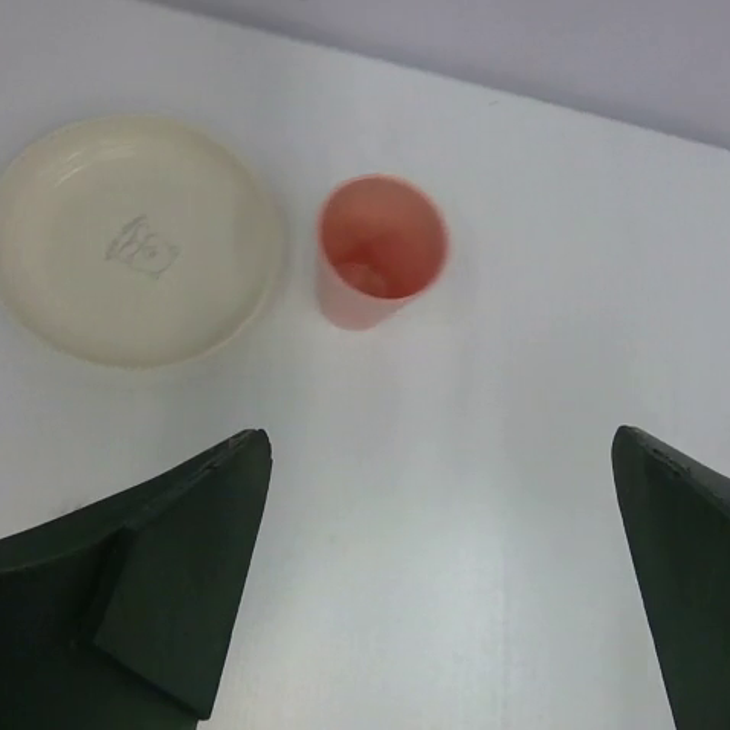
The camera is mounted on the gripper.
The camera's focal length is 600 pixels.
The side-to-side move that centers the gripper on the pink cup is 0.042 metres to the left.
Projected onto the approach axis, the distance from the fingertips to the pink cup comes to 0.268 metres.
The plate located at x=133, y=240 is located 0.393 metres from the end effector's fingertips.
